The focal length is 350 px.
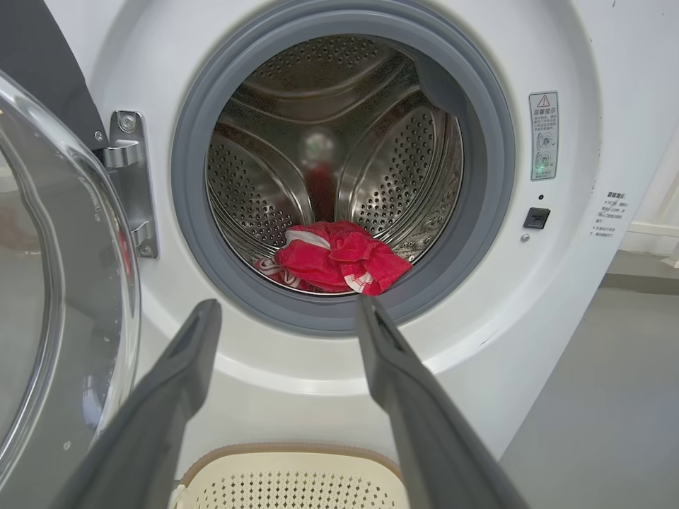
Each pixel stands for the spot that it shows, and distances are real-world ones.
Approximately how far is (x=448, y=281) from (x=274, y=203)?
0.366 m

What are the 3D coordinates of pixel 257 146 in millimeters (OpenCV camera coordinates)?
(-143, -190, 588)

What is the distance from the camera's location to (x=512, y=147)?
317 mm

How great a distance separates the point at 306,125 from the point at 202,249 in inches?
14.05

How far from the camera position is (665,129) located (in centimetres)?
31.4

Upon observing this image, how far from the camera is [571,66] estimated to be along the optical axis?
29.1 cm

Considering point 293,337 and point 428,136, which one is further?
point 428,136

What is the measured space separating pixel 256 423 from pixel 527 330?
33.3 cm

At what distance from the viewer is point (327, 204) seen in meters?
0.657

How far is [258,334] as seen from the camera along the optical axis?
38.1 cm

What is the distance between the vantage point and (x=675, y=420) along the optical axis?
2.479 feet

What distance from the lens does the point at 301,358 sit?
1.325ft

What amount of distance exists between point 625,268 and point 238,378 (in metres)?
1.391

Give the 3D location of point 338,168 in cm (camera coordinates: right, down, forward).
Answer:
(-0.2, -15.9, 63.5)

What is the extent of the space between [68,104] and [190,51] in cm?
10.1

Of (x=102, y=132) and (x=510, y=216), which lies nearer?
(x=102, y=132)

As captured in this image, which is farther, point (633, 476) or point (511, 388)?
point (633, 476)

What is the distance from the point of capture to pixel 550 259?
1.222ft

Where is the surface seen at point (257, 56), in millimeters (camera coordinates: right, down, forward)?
(-63, -153, 252)

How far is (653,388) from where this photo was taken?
2.770ft

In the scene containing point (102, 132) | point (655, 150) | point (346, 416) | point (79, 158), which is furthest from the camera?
point (346, 416)

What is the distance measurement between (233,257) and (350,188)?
0.343m

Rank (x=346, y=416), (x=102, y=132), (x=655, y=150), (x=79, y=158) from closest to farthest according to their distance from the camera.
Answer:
(x=79, y=158), (x=102, y=132), (x=655, y=150), (x=346, y=416)
